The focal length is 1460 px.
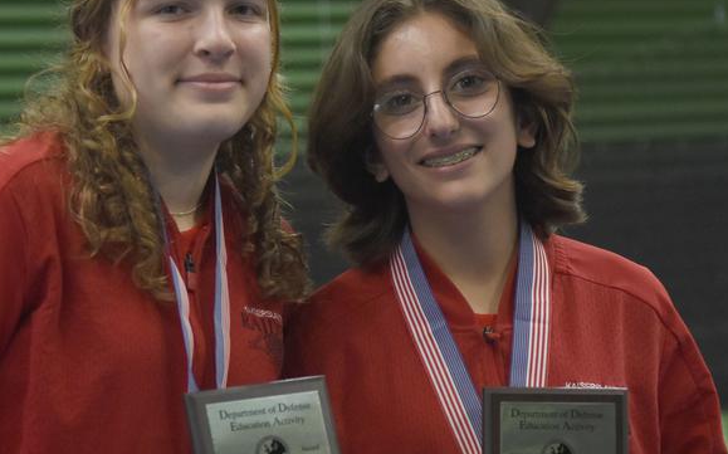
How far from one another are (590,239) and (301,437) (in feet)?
22.7

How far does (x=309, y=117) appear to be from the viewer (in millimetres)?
2444

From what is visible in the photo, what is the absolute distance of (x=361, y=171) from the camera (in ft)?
8.10

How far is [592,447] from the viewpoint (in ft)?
6.63

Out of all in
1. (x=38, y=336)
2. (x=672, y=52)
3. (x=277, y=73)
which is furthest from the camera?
(x=672, y=52)

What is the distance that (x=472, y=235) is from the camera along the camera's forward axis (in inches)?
93.4

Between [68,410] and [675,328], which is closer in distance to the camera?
[68,410]

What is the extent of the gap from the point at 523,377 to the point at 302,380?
443 millimetres

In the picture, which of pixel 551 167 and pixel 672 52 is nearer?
pixel 551 167

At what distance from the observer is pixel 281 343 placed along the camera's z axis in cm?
220

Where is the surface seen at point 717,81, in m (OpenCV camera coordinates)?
(2.46, -1.01, 10.11)

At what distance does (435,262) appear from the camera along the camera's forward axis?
2.37 metres

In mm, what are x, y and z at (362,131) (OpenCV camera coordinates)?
(-2, -156, 2381)

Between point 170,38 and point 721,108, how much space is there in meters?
8.78

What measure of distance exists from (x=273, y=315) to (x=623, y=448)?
55cm

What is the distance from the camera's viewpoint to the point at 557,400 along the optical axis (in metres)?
2.01

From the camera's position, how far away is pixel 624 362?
7.43 feet

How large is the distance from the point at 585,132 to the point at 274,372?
25.5ft

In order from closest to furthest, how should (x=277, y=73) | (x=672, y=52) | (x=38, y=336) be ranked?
(x=38, y=336) < (x=277, y=73) < (x=672, y=52)

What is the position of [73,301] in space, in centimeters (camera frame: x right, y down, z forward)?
(-38, 10, 189)

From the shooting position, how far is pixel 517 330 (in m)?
2.24

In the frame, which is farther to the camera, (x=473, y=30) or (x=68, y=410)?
(x=473, y=30)

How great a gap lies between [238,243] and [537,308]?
48 centimetres
